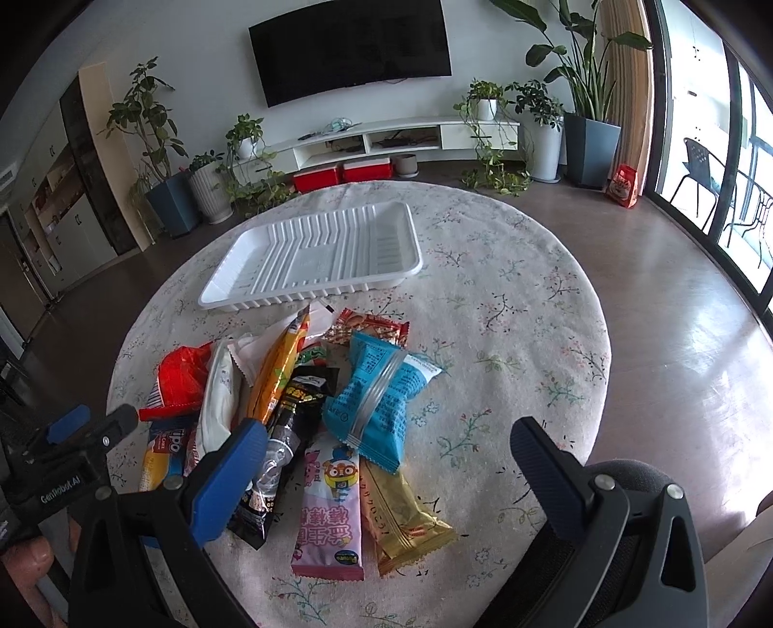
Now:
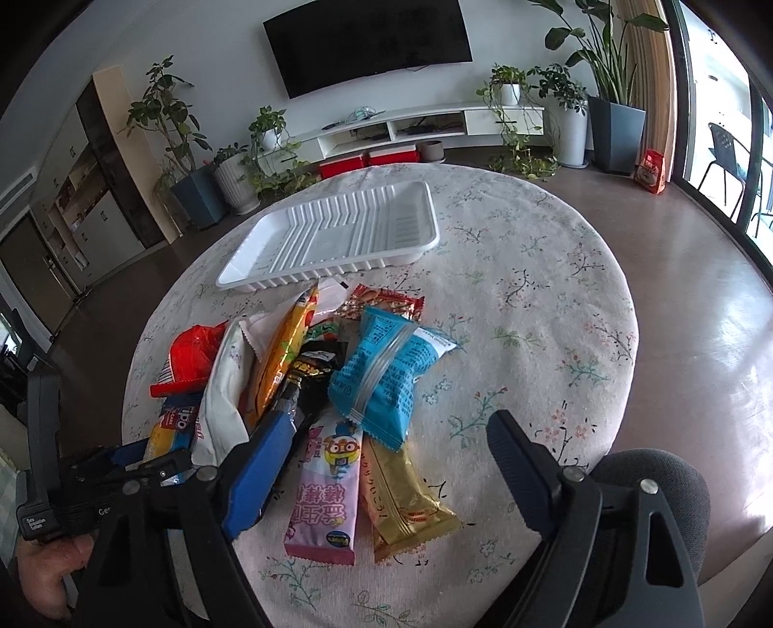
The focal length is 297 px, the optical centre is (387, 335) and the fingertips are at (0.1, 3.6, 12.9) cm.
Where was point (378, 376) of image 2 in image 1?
[374, 403]
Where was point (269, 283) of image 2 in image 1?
[253, 304]
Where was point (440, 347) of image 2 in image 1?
[428, 372]
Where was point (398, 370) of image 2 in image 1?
[393, 398]
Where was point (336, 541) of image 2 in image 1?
[344, 560]
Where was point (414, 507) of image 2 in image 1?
[413, 523]
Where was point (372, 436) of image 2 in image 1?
[369, 460]
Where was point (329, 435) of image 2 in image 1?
[327, 460]
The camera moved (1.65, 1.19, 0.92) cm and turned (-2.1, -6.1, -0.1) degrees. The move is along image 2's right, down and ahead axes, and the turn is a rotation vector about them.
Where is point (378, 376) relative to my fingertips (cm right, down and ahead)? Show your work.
In image 1: (374, 403)
Lens distortion: small
With the camera's turn undone = (374, 403) rotated by (2.1, 6.1, 0.1) degrees = (406, 392)
Disparity in x = 406 − 378 = 28 px
Pixels from centre = 406 − 387 = 19 px
Depth = (focal length × move right − pixels from centre × move ahead) / disparity = (297 × 1.65 − 19 × 0.92) / 28 = (490.05 − 17.48) / 28 = 472.57 / 28 = 16.9 cm
Right of the camera = (x − centre x) × depth / focal length = (378 − 387) × 16.9 / 297 = -0.5 cm
Down from the camera = (y − centre y) × depth / focal length = (376 − 335) × 16.9 / 297 = 2.3 cm
Offset = (right, down, depth) − fingertips = (-0.5, 2.3, 16.9) − (0.1, 3.6, 12.9) = (-0.6, -1.3, 4.0) cm
Between the fingers? no
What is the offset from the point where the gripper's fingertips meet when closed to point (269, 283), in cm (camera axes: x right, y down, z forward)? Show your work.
In image 1: (253, 304)
Lens distortion: too large to triangulate
Estimated depth ≈ 32.9 cm
Right of the camera ≈ -14.0 cm
Down from the camera ≈ -6.1 cm
Offset = (right, down, depth) − fingertips = (-14.0, -6.1, 32.9) − (0.1, 3.6, 12.9) = (-14.1, -9.7, 20.0) cm
Between the fingers? no
